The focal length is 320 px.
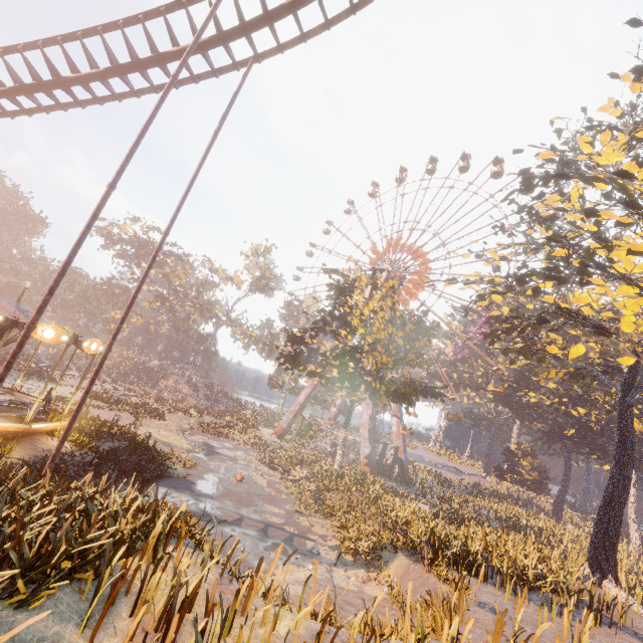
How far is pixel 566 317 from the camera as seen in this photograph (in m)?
16.6

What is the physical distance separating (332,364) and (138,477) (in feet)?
48.9

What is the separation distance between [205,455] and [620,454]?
2654 centimetres

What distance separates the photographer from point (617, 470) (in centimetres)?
1812

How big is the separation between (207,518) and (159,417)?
59.3ft

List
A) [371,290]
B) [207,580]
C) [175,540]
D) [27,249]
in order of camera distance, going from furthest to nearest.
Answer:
[27,249], [371,290], [175,540], [207,580]

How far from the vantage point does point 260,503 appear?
1777 cm

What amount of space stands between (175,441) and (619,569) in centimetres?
3721

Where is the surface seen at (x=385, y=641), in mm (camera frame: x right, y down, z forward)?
(1322, 6633, 6664)

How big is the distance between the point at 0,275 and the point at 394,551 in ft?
322

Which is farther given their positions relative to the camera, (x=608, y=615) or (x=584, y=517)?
(x=584, y=517)

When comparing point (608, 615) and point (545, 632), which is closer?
point (545, 632)

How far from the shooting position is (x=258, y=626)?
5.97 metres

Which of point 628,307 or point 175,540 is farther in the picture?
point 628,307

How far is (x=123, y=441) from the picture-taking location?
1745 centimetres

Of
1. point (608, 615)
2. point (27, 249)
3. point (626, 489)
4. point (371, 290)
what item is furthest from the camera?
point (27, 249)

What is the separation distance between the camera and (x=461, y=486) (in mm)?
48500

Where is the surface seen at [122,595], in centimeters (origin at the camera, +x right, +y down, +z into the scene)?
(-351, 481, 565)

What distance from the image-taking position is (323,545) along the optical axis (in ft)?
49.2

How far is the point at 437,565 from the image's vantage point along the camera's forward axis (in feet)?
40.0

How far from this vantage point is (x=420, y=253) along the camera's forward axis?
45.9 metres

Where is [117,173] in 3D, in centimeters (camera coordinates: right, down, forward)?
(-542, -393, 852)

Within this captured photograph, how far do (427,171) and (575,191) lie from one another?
34483 mm
